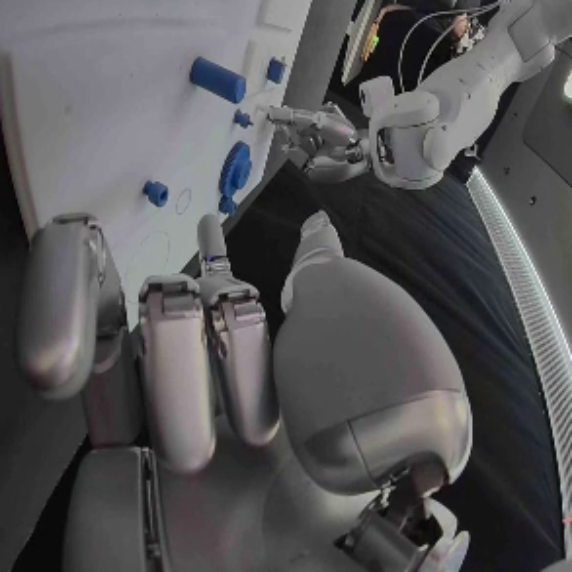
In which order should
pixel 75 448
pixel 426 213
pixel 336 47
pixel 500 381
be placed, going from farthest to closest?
pixel 426 213, pixel 500 381, pixel 336 47, pixel 75 448

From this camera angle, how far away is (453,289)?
1230mm

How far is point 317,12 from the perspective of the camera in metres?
0.340

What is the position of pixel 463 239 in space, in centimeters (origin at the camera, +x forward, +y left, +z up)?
(163.4, -127.8, 24.1)

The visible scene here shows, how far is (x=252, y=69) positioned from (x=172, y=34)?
0.446 feet

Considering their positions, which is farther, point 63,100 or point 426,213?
point 426,213

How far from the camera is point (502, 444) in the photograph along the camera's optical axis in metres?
0.785

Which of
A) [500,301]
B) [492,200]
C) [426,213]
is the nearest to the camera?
[500,301]

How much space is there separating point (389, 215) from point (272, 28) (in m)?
1.351

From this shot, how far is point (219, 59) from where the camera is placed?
0.164 meters

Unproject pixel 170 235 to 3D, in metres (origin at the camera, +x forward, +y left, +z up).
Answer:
(0.240, 0.112, 0.038)

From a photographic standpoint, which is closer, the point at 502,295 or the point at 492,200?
the point at 502,295

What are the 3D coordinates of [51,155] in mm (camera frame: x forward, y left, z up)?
(79, 99, 41)

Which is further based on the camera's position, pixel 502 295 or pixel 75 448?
pixel 502 295

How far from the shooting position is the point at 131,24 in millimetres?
89

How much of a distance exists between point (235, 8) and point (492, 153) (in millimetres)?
3449

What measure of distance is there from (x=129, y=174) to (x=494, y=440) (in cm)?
124.2

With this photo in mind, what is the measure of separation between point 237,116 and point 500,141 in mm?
3381

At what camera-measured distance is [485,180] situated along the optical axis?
231.1cm

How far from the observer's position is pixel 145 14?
9.6 centimetres

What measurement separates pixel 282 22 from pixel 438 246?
4.953 feet

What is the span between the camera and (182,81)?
0.139 metres

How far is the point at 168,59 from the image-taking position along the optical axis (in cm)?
11.9
